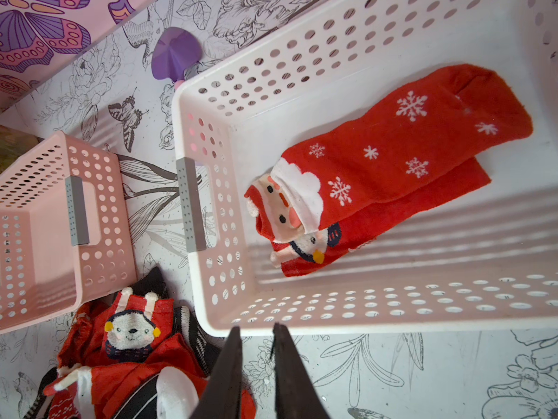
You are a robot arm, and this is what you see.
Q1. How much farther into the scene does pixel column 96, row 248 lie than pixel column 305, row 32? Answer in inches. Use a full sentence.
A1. Pixel column 96, row 248 is more remote from the camera than pixel column 305, row 32 by 3.6 inches.

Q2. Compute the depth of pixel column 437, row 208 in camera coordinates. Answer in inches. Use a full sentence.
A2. The z-distance from the camera to pixel column 437, row 208 is 8.4 inches.

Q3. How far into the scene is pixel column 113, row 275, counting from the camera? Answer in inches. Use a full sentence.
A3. Seen from the camera, pixel column 113, row 275 lies at a depth of 11.5 inches.

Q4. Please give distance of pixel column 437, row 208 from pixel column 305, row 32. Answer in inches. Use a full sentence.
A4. The segment joining pixel column 437, row 208 and pixel column 305, row 32 has a length of 6.8 inches.

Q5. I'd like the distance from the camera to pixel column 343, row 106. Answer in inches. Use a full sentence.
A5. The camera sees pixel column 343, row 106 at a depth of 9.6 inches.

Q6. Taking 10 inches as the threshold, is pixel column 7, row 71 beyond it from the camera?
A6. Yes.

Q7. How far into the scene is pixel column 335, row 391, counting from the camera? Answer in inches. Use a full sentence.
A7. The z-distance from the camera to pixel column 335, row 391 is 9.3 inches.

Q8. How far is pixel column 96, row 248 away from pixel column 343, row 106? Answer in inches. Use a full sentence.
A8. Pixel column 96, row 248 and pixel column 343, row 106 are 12.9 inches apart.

